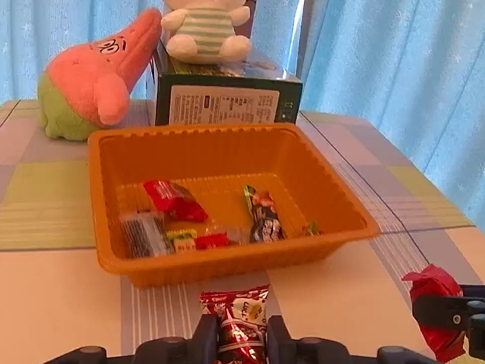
### Which is farther away in this picture, the red snack packet at column 171, row 199 or the orange plastic tray?
(a) the red snack packet
(b) the orange plastic tray
b

### Please tell me how long the red snack packet at column 171, row 199 is.
(a) 0.077m
(b) 0.035m
a

